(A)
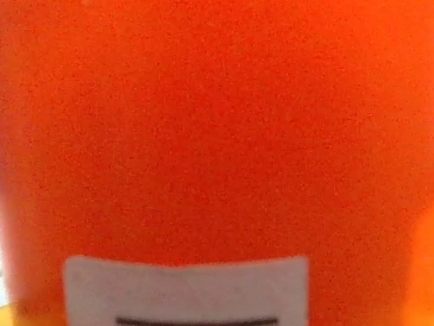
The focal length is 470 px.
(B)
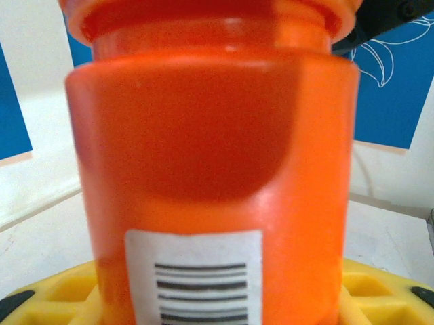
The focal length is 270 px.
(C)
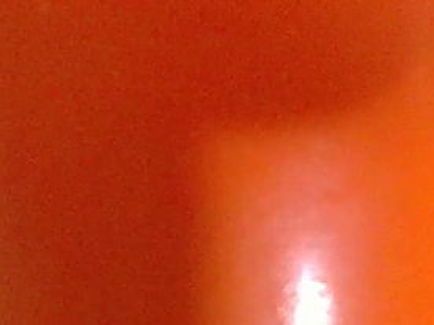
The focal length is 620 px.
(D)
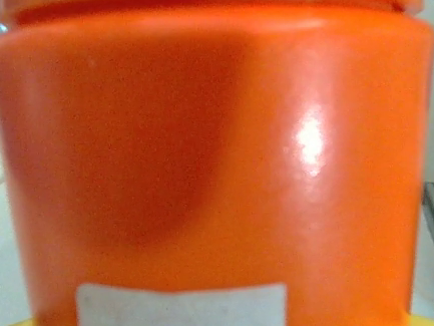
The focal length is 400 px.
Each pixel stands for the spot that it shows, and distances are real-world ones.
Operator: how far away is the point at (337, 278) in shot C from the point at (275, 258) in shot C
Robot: 0.5 centimetres
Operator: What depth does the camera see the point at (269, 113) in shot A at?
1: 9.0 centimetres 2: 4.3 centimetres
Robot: 2
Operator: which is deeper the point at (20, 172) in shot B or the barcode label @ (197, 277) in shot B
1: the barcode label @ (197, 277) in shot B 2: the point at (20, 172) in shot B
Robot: 2
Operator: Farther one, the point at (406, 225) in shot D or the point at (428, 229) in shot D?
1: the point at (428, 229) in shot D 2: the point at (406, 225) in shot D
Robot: 1
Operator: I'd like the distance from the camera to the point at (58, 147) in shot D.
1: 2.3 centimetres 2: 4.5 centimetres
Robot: 2
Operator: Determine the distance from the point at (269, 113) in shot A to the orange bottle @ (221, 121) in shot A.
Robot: 0.4 centimetres
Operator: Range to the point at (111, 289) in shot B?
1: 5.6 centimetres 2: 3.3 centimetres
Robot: 1
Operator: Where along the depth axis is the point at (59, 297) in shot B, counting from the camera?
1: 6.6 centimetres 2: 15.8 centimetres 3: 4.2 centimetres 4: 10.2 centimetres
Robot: 1
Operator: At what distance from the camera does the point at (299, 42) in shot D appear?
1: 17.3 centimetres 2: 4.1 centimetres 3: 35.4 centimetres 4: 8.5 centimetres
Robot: 2
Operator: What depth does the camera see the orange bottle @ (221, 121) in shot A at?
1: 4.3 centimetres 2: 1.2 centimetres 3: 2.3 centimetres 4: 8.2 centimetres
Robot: 1
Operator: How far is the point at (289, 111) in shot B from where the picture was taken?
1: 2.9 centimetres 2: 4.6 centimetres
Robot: 2
